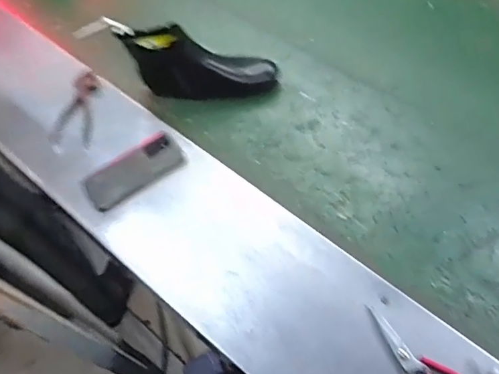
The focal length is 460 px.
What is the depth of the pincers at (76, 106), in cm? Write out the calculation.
Opposite edges: (94, 73), (56, 152)
Real size ≈ 16.9 cm
Apparent size = √((94 - 56)² + (152 - 73)²) = 88 px
Distance = focal length · real size / apparent size = 460 · 16.9 / 88 = 88.3 cm
